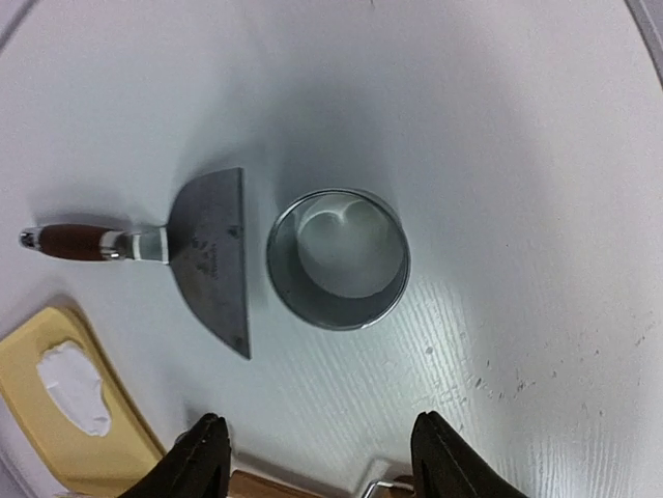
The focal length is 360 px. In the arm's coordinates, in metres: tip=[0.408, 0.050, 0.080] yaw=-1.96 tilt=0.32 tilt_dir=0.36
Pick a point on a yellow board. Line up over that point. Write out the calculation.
Yellow board: at (95, 466)
Spot straight below the gripper: (362, 328)
Gap right in the image ≈ -0.290 m
Gap up in the image ≈ -0.233 m
Image right, in the arm's axes = (cos(yaw), sin(yaw)) = (cos(-1.96), sin(-1.96)) = (-0.379, -0.925)
Image up, in the arm's axes = (-sin(yaw), cos(yaw)) = (0.925, -0.379)
Move = gap right * image right + gap up * image up = -0.290 * (-0.379, -0.925) + (-0.233) * (0.925, -0.379) = (-0.106, 0.357) m
Target = tip + move = (0.408, 0.050) + (-0.106, 0.357) = (0.302, 0.407) m
Length of the move = sqrt((-0.106)^2 + 0.357^2) = 0.372 m
Lined up already (within 0.02 m)? 0.372 >= 0.02, so no
